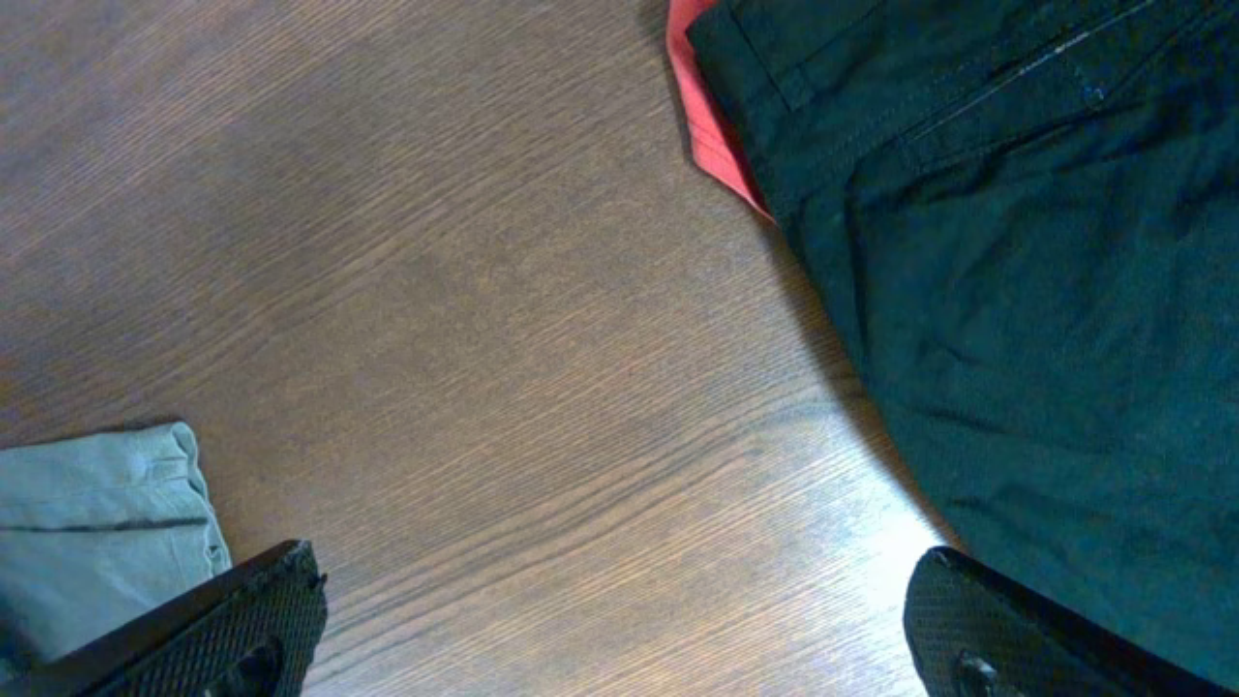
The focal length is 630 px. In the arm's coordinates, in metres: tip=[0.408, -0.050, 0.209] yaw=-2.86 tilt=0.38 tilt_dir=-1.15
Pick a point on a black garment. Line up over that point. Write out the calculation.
Black garment: at (992, 151)
Going straight down, the gripper lands at: (640, 392)
Gap right in the image ≈ 0.145 m
Gap up in the image ≈ 0.107 m
Image right, in the arm's axes = (cos(yaw), sin(yaw)) = (cos(-2.86), sin(-2.86)) = (-0.961, -0.278)
Image up, in the arm's axes = (-sin(yaw), cos(yaw)) = (0.278, -0.961)
Move = gap right · image right + gap up · image up = 0.145 · (-0.961, -0.278) + 0.107 · (0.278, -0.961) = (-0.110, -0.143) m
Goal = tip + move = (0.408, -0.050) + (-0.110, -0.143) = (0.298, -0.193) m
Length of the move = √((-0.110)² + (-0.143)²) = 0.180 m
Lined up to begin with (within 0.02 m)? 0.180 ≥ 0.02, so no
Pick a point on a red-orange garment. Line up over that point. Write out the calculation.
Red-orange garment: at (717, 146)
Going straight down, the gripper lands at: (640, 392)
Gap right in the image ≈ 0.035 m
Gap up in the image ≈ 0.117 m
Image right, in the arm's axes = (cos(yaw), sin(yaw)) = (cos(-2.86), sin(-2.86)) = (-0.961, -0.278)
Image up, in the arm's axes = (-sin(yaw), cos(yaw)) = (0.278, -0.961)
Move = gap right · image right + gap up · image up = 0.035 · (-0.961, -0.278) + 0.117 · (0.278, -0.961) = (-0.001, -0.122) m
Goal = tip + move = (0.408, -0.050) + (-0.001, -0.122) = (0.407, -0.172) m
Length of the move = √((-0.001)² + (-0.122)²) = 0.122 m
Lined up to begin with (within 0.02 m)? 0.122 ≥ 0.02, so no
